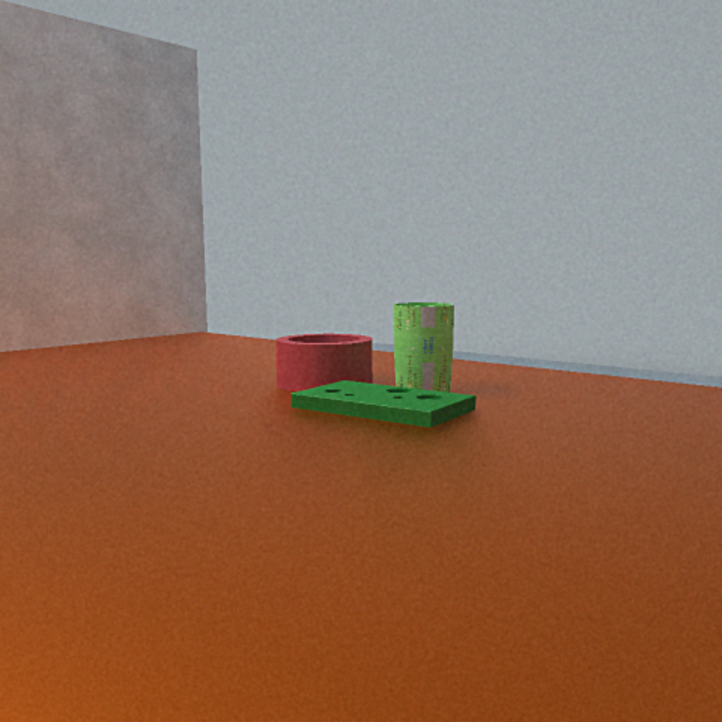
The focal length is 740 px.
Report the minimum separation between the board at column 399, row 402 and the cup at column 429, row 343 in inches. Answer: About 1 inch
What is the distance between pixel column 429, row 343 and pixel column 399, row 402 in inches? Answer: About 4 inches
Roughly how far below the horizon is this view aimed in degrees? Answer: About 8 degrees
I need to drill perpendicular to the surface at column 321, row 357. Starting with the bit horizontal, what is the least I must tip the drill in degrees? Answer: About 0 degrees
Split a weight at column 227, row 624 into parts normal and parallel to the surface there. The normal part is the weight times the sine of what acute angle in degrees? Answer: About 90 degrees
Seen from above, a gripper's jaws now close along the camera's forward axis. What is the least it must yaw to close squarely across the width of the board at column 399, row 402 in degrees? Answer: About 35 degrees
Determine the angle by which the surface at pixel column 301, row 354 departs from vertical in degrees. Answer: About 0 degrees
